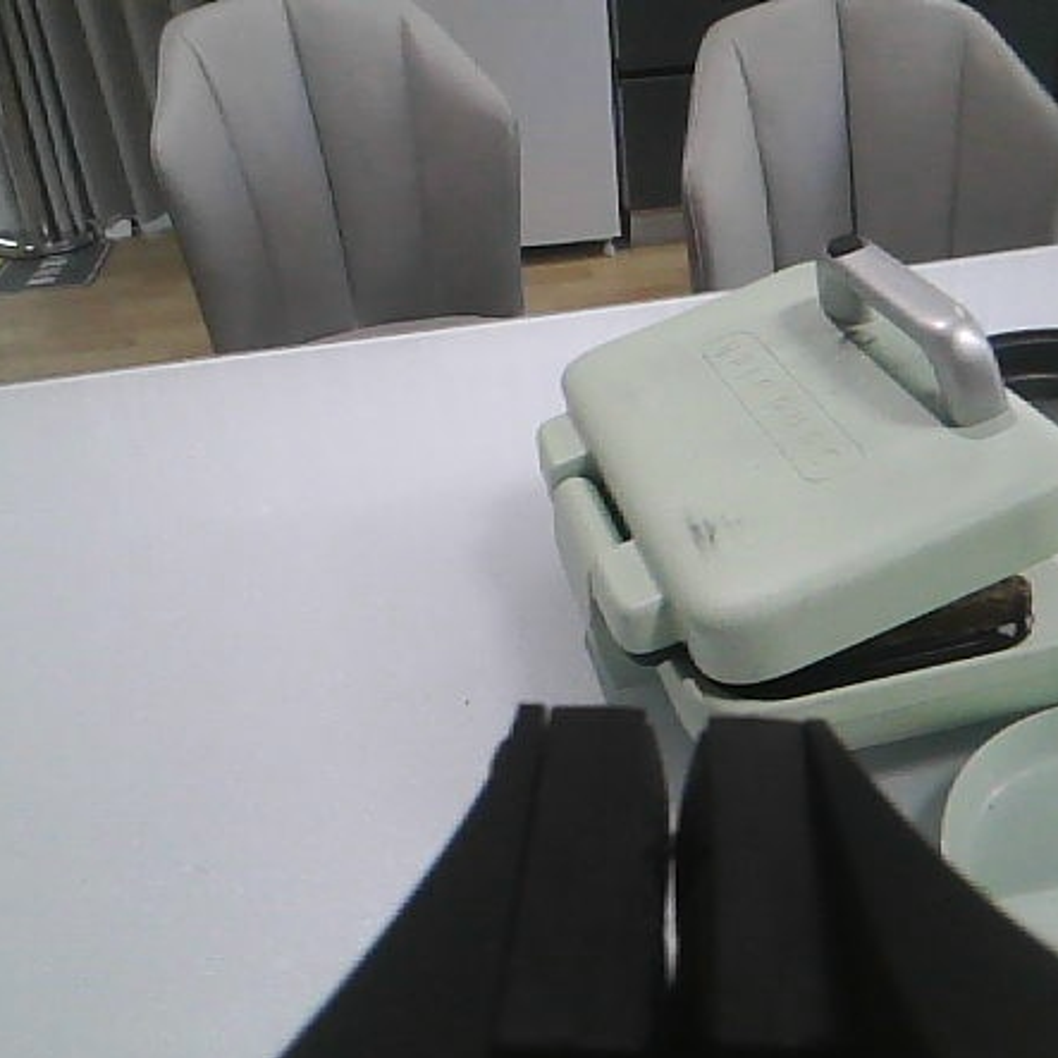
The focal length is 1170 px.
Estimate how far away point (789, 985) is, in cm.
8.0
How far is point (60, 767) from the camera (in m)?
0.505
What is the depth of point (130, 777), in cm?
49.7
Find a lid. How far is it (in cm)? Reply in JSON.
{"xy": [817, 476], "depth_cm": 46.0}
